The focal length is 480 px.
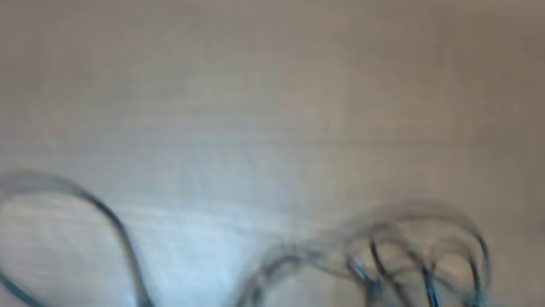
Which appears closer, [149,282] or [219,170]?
[149,282]

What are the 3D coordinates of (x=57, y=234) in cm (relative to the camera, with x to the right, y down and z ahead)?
(-16.0, 6.1, 34.9)

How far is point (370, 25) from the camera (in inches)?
20.42

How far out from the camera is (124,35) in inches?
16.40

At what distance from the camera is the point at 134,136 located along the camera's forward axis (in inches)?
15.47

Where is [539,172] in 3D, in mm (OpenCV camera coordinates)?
(311, 22, 543)

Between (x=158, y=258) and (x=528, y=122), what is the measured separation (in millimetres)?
454

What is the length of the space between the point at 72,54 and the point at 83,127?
2.48 inches

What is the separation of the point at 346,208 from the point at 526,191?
236 millimetres

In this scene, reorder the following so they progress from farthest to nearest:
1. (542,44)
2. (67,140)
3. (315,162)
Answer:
(542,44)
(315,162)
(67,140)

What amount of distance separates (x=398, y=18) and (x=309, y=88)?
0.497 feet

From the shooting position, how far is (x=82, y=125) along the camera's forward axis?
381 mm

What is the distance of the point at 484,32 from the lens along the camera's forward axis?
1.898ft

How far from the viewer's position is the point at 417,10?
21.62 inches

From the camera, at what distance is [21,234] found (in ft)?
1.12

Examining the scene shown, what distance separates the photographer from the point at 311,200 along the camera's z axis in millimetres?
430

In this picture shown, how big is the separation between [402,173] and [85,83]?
30.4cm

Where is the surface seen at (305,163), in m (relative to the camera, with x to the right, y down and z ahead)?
(0.030, 0.010, 0.440)

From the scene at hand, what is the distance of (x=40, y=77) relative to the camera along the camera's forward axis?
38.1 centimetres

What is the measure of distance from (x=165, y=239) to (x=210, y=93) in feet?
0.45

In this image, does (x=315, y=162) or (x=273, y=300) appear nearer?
(x=273, y=300)

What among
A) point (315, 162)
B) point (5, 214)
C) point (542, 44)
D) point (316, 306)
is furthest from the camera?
point (542, 44)
